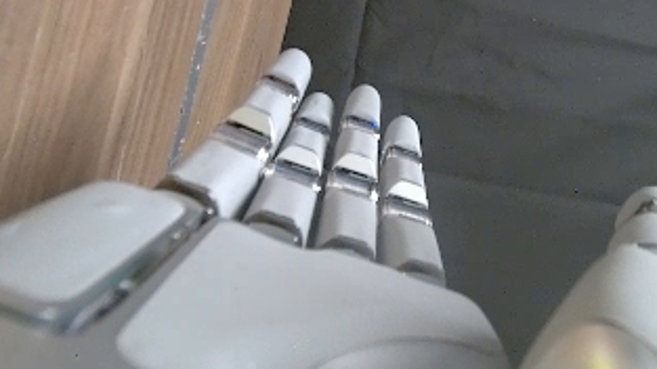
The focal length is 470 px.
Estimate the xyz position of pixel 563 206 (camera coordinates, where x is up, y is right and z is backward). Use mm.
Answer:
(-28, 315, -584)

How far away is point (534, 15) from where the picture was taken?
0.551 m

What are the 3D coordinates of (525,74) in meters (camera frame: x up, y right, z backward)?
(0.132, 0.256, -0.561)

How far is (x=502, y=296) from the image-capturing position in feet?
1.985

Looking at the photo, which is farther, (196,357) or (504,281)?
(504,281)

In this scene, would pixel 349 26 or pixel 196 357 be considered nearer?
pixel 196 357

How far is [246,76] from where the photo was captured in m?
0.440

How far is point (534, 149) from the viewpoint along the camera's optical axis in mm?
575

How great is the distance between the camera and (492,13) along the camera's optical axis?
552 millimetres

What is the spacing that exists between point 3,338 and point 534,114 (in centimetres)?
60.3

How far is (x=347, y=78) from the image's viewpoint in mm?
571

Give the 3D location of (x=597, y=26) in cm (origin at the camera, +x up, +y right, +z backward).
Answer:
(19.1, 35.2, -54.8)

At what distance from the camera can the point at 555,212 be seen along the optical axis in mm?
585

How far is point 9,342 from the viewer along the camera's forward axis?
0.055 m

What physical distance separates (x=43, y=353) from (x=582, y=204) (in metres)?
0.645

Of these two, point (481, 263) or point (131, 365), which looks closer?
point (131, 365)

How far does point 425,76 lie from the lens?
567 mm

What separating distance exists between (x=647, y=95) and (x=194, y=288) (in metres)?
0.675

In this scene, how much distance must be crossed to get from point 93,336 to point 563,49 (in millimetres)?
622

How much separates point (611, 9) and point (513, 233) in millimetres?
304

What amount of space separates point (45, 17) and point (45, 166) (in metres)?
0.052
